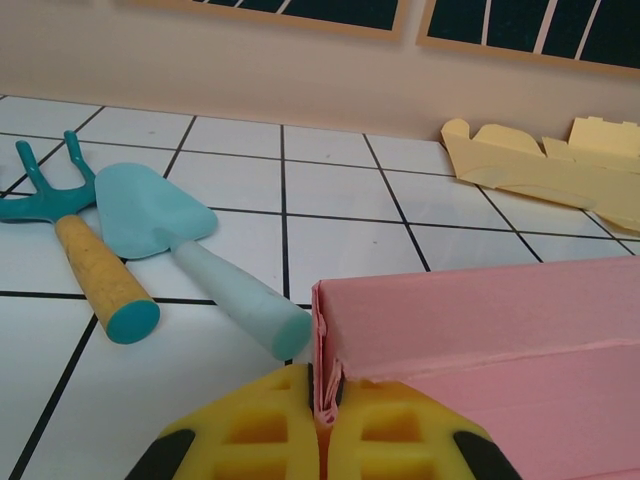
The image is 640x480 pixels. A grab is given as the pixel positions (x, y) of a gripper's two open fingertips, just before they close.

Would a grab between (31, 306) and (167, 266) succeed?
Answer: Yes

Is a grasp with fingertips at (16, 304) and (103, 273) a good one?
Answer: No

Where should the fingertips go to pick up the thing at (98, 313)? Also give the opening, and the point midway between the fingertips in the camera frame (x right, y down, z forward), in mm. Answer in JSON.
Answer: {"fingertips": [[53, 293], [138, 262]], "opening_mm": 45, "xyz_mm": [-122, 19, 218]}

